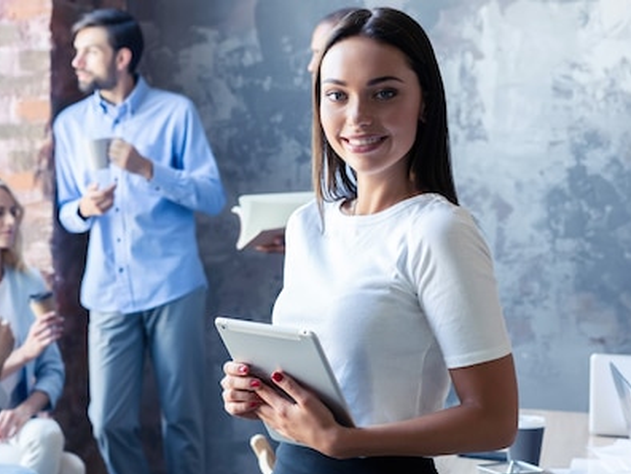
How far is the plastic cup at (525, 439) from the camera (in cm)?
284.8
